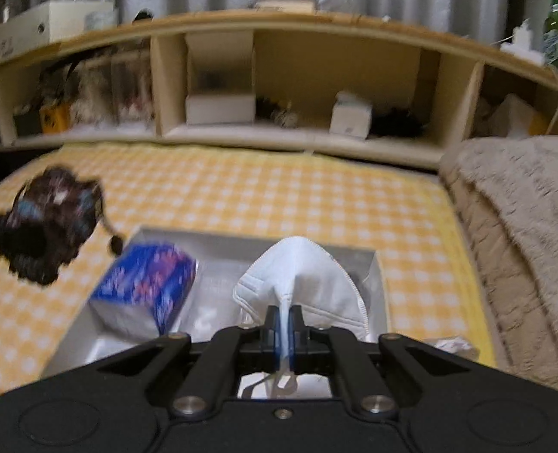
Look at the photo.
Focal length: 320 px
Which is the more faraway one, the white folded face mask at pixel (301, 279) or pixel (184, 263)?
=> pixel (184, 263)
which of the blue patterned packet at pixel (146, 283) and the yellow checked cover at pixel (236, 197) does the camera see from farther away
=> yellow checked cover
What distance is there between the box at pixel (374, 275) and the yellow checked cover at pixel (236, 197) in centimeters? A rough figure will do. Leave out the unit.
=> 28
